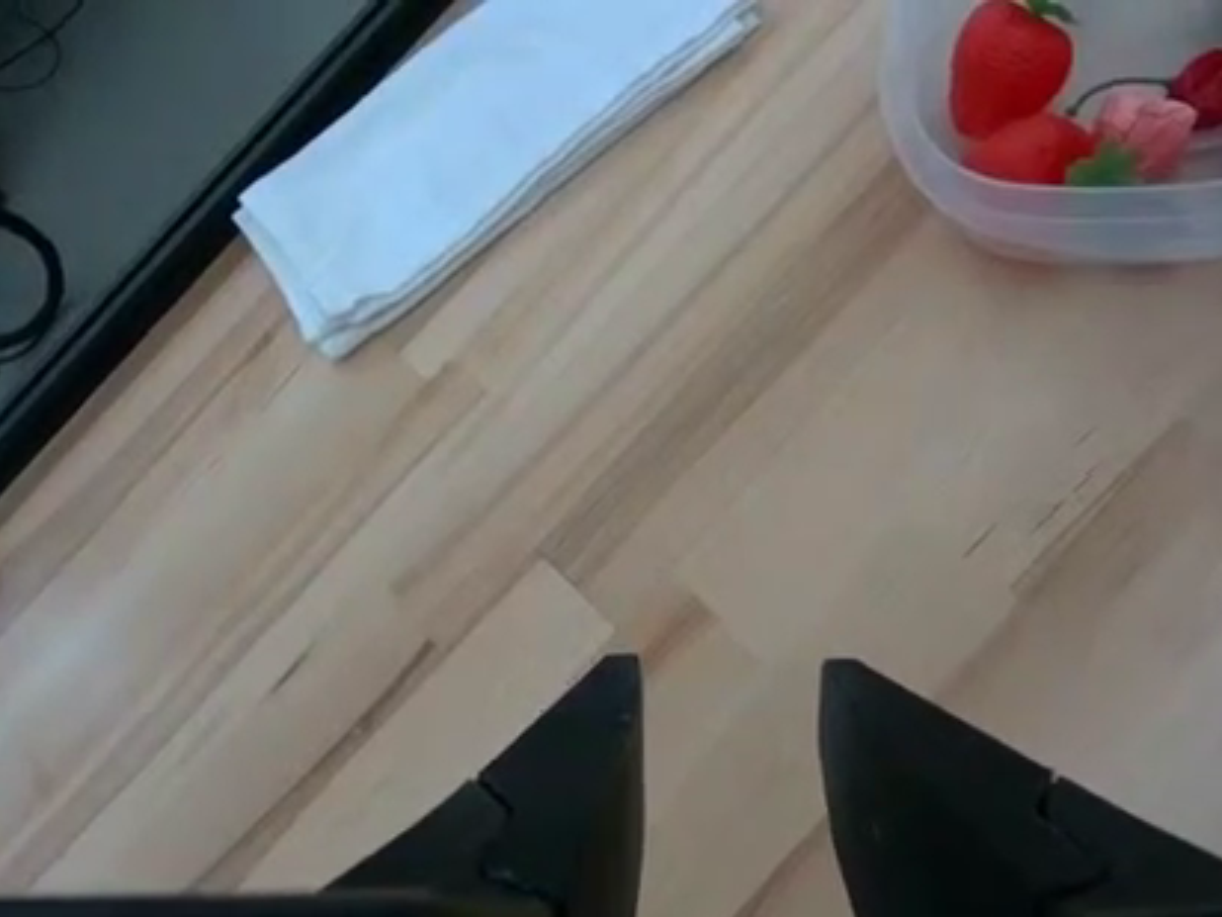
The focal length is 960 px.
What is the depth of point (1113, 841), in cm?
6.5
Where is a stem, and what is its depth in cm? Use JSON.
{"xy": [1116, 84], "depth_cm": 32.8}
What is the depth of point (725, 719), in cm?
30.6
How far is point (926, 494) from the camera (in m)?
0.307
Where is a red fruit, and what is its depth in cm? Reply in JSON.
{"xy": [1003, 75], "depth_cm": 31.0}
